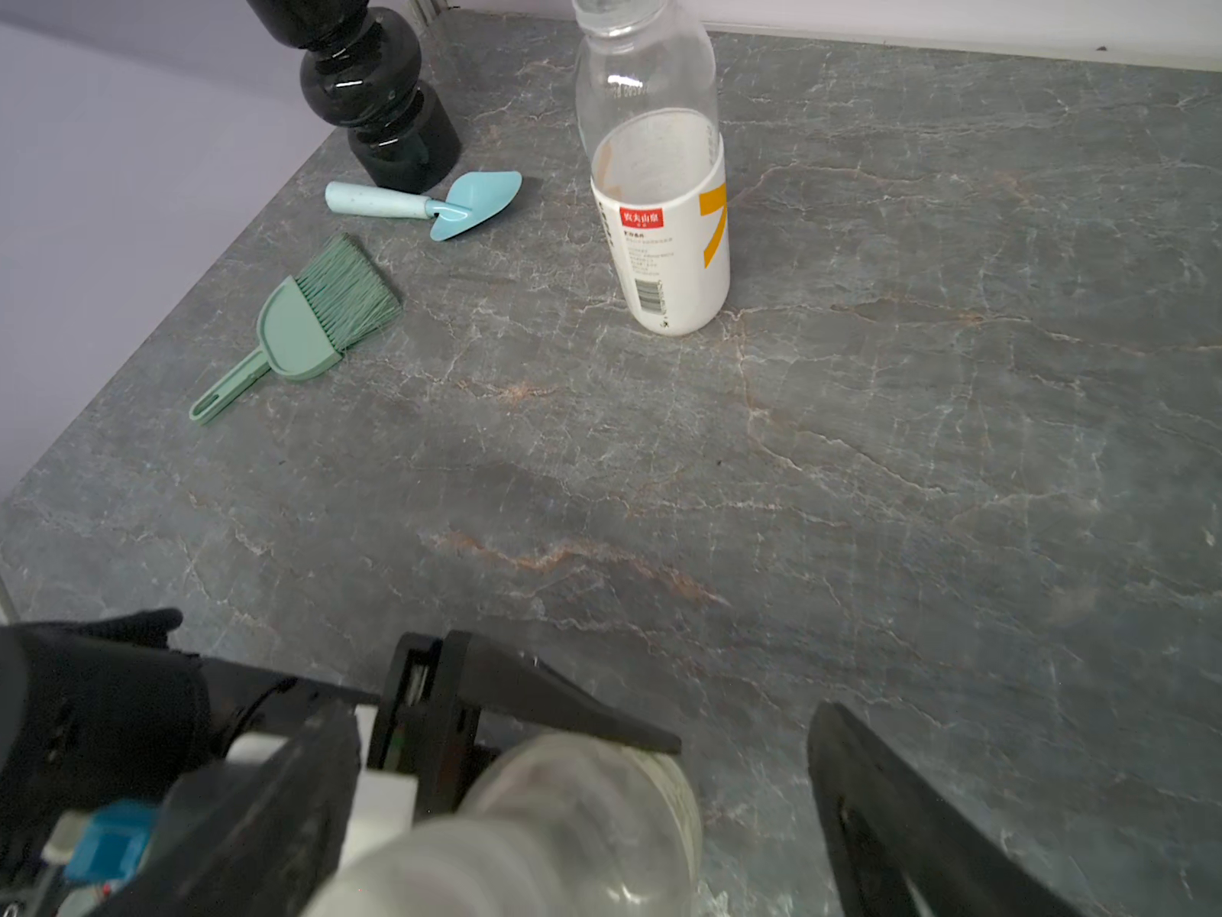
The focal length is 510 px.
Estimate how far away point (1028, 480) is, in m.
0.24
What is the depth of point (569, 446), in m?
0.32
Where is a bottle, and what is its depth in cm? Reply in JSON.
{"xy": [644, 62], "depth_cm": 20.7}
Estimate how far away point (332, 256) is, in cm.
46.1
